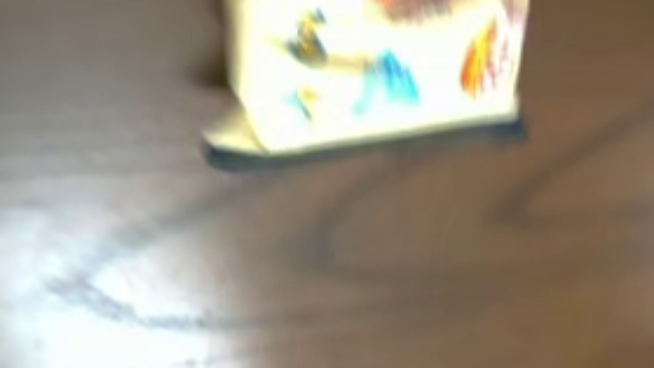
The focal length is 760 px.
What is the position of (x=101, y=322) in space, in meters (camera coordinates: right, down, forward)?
(-0.089, 0.055, 0.299)

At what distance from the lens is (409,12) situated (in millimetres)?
255

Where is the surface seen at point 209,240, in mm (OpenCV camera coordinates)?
(-47, 23, 303)

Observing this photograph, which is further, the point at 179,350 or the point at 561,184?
the point at 561,184

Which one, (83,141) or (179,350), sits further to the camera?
(179,350)

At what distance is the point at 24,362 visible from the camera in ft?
0.97

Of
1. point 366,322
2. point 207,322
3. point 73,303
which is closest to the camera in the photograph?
point 73,303

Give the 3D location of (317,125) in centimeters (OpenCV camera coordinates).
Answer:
(-0.3, -1.9, 25.8)

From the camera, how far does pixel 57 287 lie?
288 millimetres

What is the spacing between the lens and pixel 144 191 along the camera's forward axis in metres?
0.28

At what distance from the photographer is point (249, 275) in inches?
12.42

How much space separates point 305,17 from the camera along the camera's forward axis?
24.3cm

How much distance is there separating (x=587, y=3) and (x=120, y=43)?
7.56 inches

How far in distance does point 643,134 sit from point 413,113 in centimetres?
15.1

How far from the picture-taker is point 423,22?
0.26 m

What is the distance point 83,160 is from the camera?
273mm

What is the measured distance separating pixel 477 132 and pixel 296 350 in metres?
0.12

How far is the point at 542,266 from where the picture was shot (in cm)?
37.4

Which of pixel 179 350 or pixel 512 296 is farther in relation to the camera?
pixel 512 296

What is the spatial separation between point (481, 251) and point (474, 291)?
2.2 cm

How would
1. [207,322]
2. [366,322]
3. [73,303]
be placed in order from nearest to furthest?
[73,303] → [207,322] → [366,322]

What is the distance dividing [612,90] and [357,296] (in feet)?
0.49

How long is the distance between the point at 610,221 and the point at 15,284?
0.28 meters
